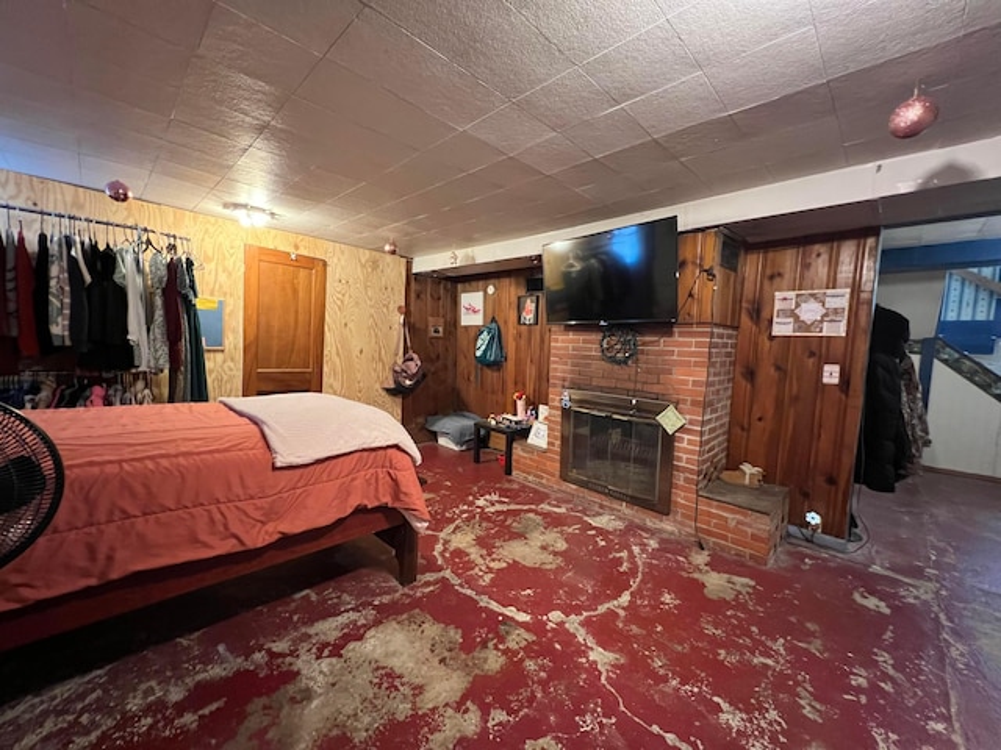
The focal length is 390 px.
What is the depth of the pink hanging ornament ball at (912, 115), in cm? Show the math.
Edge pixels: (930, 98), (894, 137)
Real size ≈ 18.9 cm
Size in pixels = √((930 − 894)² + (137 − 98)²) = 53 px
Depth = focal length × real size ÷ size in pixels = 390 × 18.9 ÷ 53 = 139.1 cm
